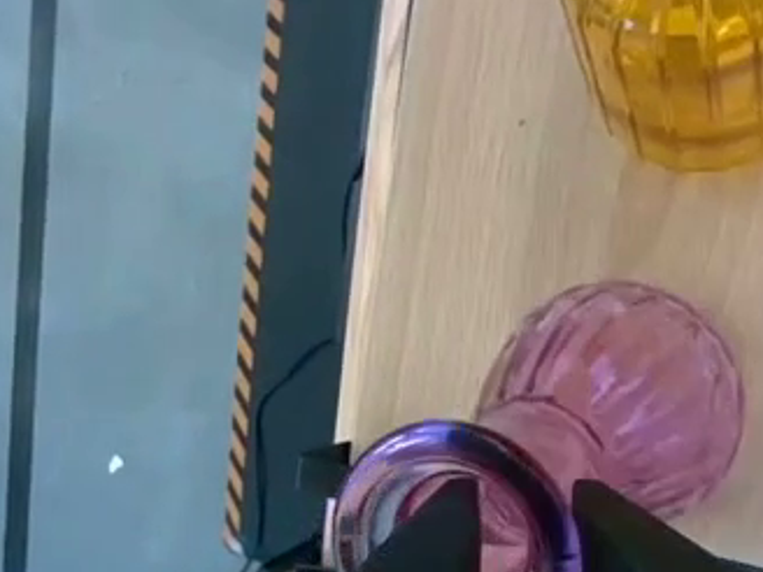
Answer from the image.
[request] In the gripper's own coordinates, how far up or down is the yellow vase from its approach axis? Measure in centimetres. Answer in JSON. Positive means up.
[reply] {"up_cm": 7.0}
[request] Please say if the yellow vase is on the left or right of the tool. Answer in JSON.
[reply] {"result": "right"}
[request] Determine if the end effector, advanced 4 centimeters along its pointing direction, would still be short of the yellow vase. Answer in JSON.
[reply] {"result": true}
